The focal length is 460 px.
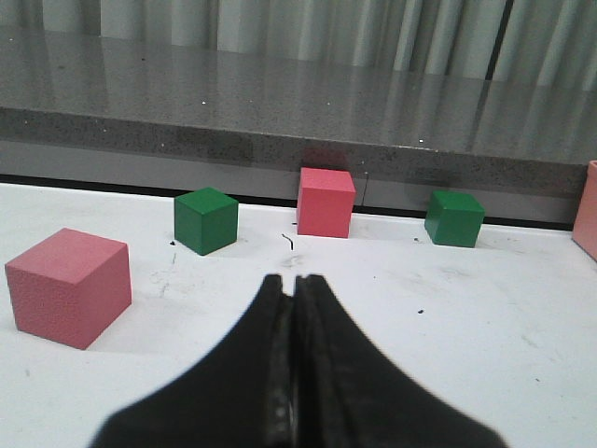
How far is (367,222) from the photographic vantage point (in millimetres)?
568

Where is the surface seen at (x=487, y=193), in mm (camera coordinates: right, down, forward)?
(238, -12, 582)

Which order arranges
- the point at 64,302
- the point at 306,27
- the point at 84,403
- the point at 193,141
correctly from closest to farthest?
the point at 84,403
the point at 64,302
the point at 193,141
the point at 306,27

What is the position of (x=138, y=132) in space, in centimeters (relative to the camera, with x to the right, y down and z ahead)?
(-18.9, -8.4, 54.2)

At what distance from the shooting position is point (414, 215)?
0.597 m

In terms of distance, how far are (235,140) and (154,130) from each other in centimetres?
9.5

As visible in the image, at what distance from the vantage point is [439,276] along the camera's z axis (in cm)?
47.4

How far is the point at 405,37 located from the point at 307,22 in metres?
0.240

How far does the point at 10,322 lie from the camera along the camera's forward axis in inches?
13.79

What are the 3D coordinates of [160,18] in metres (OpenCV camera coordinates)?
(-0.325, -0.435, 1.085)

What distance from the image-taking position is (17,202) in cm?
52.3

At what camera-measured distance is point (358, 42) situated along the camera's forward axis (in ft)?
3.635

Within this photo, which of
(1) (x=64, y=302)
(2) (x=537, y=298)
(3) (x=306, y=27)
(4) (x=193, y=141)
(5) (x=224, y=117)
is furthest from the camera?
(3) (x=306, y=27)

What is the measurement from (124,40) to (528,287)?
977 millimetres

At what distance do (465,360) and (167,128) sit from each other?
398 millimetres

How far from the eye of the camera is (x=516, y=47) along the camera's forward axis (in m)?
1.129

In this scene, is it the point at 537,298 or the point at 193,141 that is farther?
the point at 193,141

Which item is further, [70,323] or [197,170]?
[197,170]

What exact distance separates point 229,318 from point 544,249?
15.51 inches

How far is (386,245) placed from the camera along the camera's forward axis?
1.708 feet

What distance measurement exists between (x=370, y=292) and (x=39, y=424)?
27.9 cm

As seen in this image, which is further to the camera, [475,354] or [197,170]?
[197,170]

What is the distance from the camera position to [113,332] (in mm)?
354
